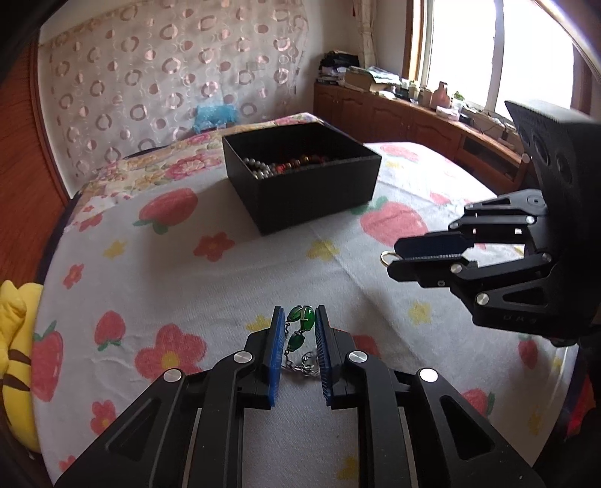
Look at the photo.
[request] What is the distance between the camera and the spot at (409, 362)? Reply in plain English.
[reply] The spot at (409, 362) sits 12.7 cm from the camera.
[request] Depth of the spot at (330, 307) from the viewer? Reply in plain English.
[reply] The estimated depth of the spot at (330, 307) from the camera is 15.5 cm.
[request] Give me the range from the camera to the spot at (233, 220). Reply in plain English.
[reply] The depth at the spot at (233, 220) is 21.4 cm.
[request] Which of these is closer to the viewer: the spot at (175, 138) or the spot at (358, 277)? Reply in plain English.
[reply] Between the spot at (175, 138) and the spot at (358, 277), the one more in the foreground is the spot at (358, 277).
